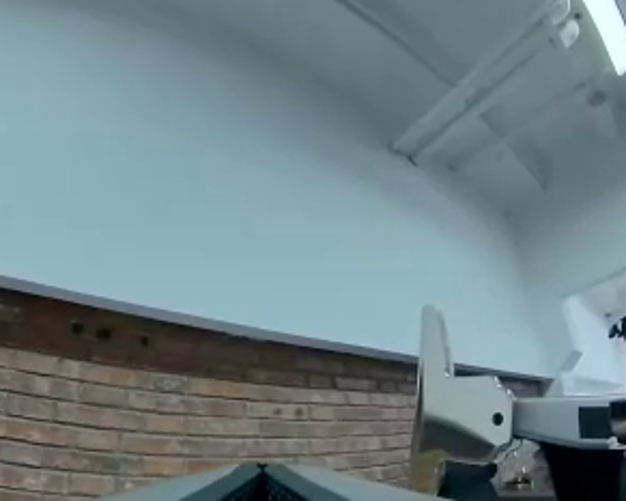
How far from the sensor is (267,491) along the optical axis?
8.5cm

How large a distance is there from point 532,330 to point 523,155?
162.1cm

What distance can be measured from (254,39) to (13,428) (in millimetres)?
2257

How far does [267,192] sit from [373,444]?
108.8cm

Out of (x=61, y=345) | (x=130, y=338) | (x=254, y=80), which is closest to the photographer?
(x=61, y=345)

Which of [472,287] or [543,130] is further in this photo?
[543,130]

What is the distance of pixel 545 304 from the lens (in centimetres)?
270.9

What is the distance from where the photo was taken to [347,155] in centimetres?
179.6

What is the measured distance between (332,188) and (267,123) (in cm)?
43.1

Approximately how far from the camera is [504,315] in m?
2.15

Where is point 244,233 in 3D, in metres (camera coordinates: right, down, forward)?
(-0.235, -0.063, 1.104)

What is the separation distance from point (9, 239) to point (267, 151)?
1.04m

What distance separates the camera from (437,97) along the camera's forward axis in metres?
2.32

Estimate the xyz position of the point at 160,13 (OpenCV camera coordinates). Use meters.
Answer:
(-0.787, -1.340, 1.510)

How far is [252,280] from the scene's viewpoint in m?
1.03

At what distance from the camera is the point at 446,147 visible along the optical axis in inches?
105.15

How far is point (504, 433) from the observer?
6.87 inches

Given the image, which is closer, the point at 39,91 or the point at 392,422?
the point at 39,91

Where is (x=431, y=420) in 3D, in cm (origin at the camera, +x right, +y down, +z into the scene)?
(7.5, 10.1, 17.7)

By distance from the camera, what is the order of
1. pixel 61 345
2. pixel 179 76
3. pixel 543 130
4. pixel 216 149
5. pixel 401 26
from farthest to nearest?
pixel 543 130 → pixel 401 26 → pixel 179 76 → pixel 216 149 → pixel 61 345

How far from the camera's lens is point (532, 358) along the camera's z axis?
2.19 metres

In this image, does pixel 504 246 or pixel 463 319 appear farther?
pixel 504 246

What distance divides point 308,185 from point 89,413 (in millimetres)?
1204
